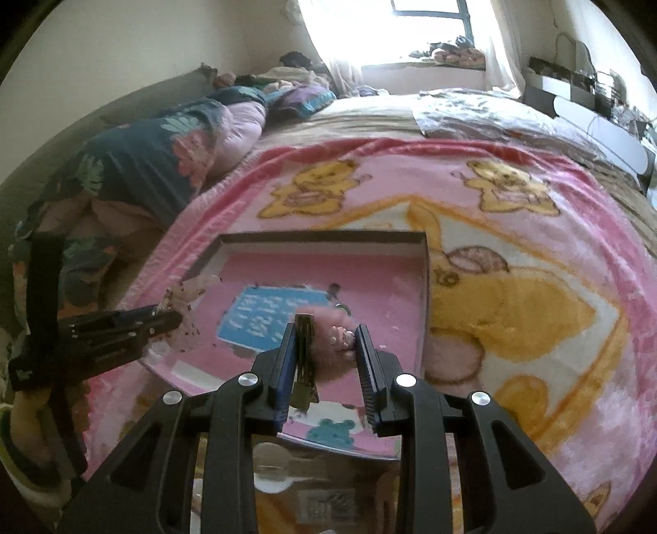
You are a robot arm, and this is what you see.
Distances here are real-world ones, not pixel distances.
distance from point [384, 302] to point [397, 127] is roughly 68 cm
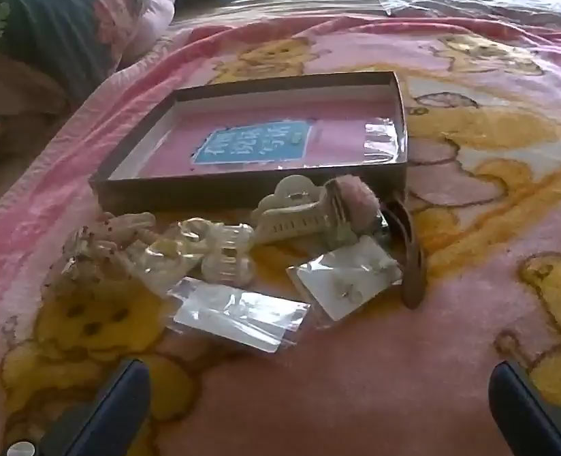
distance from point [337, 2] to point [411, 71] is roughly 64 cm
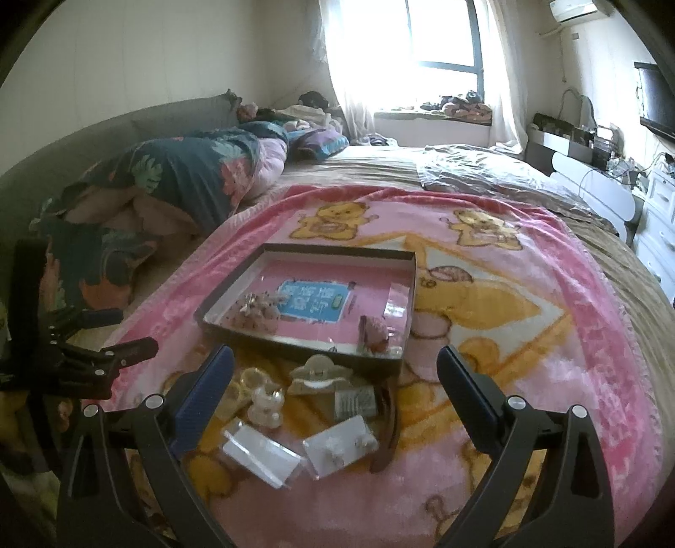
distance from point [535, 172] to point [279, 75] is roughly 273 cm
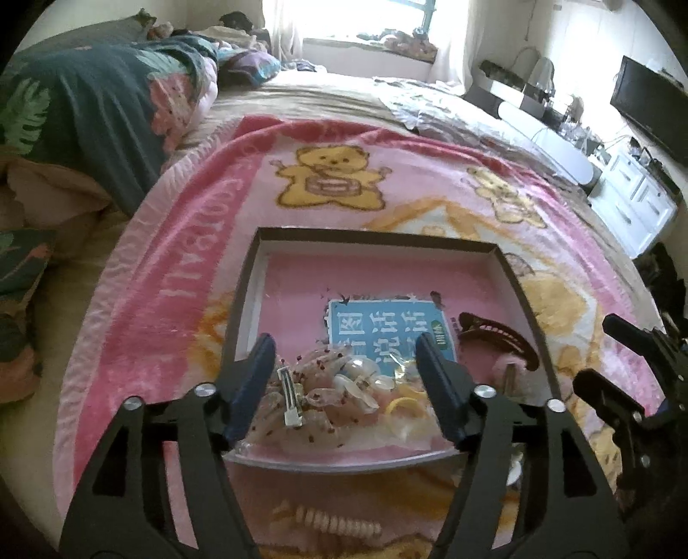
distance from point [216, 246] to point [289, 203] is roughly 12 cm
